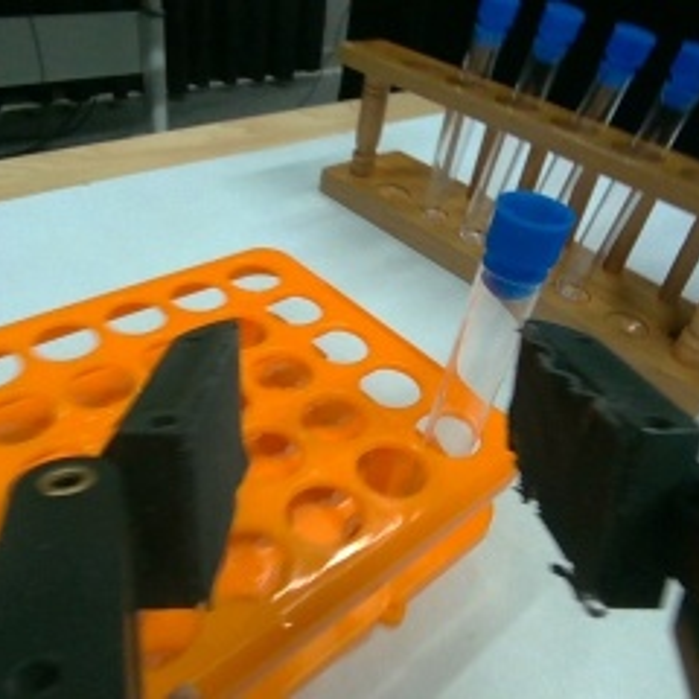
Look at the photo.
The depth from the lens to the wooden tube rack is 27 centimeters.
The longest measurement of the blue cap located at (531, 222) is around 2 centimeters.
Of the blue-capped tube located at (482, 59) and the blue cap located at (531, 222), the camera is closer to the blue cap.
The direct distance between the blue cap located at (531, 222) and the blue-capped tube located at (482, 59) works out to 20 centimeters.
